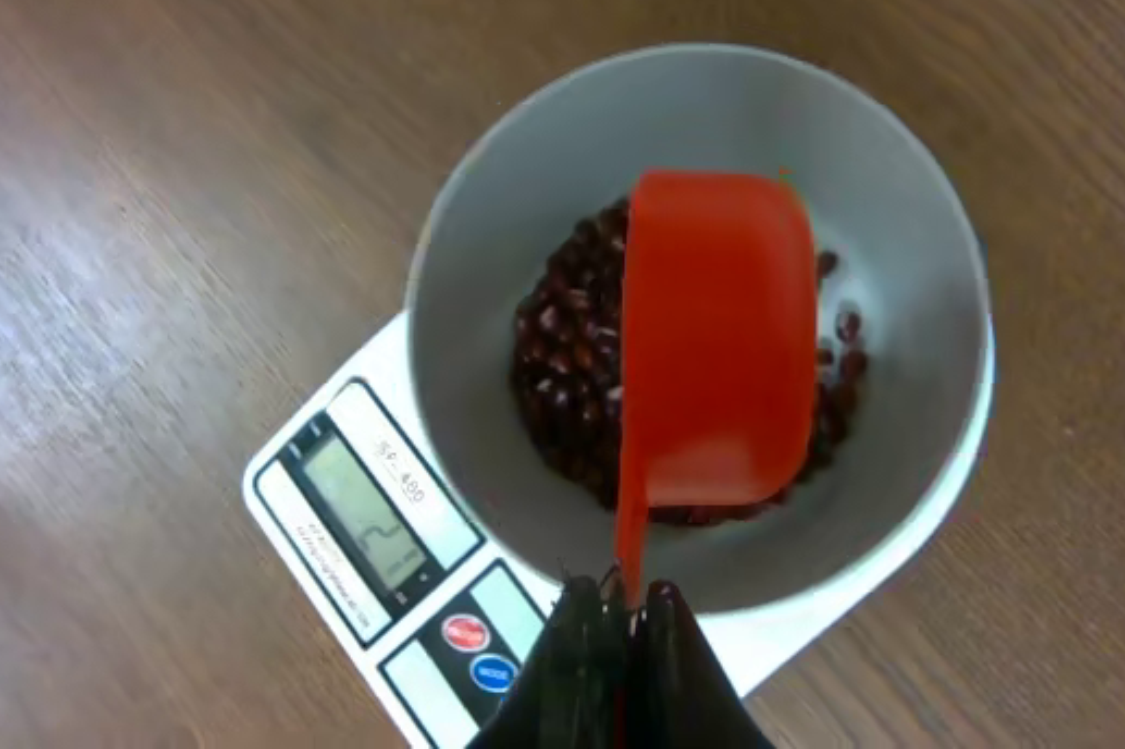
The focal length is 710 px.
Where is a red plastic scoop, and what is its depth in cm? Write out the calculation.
Location: (719, 325)
Endpoints: (622, 387), (814, 392)
Apparent size = sqrt((814 - 622)**2 + (392 - 387)**2) = 192 px
True size ~ 3.0 cm
Depth = focal length * true size / apparent size = 710 * 3.0 / 192 = 11.1 cm
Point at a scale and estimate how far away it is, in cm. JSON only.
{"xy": [434, 606], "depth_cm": 21.5}
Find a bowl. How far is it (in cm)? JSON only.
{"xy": [730, 107], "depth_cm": 16.4}
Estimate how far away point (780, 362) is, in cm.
10.7
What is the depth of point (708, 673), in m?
0.067
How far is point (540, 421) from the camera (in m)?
0.179
